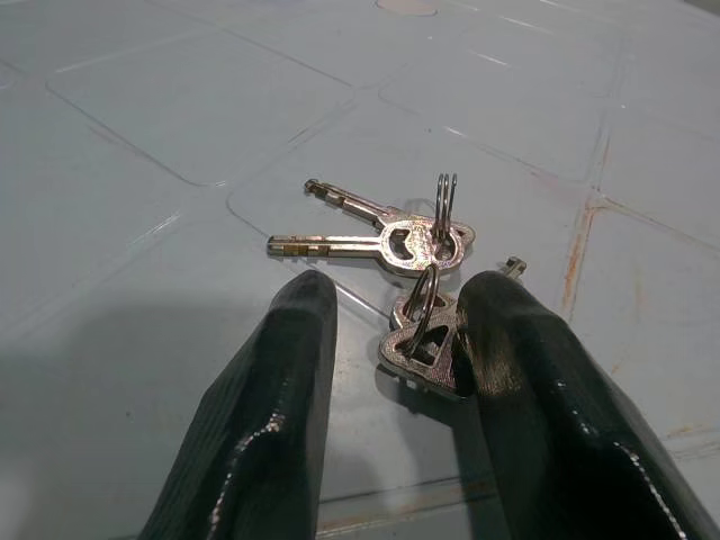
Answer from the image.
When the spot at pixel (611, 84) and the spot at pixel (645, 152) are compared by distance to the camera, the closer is the spot at pixel (645, 152).
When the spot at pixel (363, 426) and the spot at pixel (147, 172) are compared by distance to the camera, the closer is the spot at pixel (363, 426).
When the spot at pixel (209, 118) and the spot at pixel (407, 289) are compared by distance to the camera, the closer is the spot at pixel (407, 289).
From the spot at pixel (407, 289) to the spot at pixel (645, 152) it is 148 millimeters.
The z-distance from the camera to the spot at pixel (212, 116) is 176 millimeters.
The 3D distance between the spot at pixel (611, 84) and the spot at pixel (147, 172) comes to 252 millimeters.
